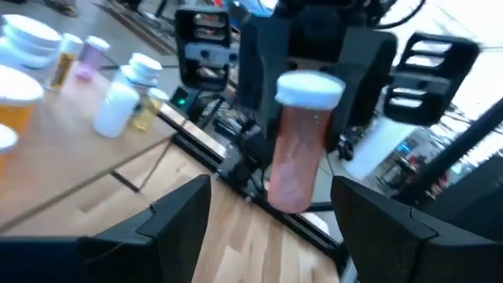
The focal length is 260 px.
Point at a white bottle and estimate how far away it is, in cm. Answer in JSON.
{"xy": [114, 114], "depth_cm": 29.9}
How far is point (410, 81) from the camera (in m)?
0.16
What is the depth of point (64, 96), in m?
0.32
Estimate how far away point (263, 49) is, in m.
0.17
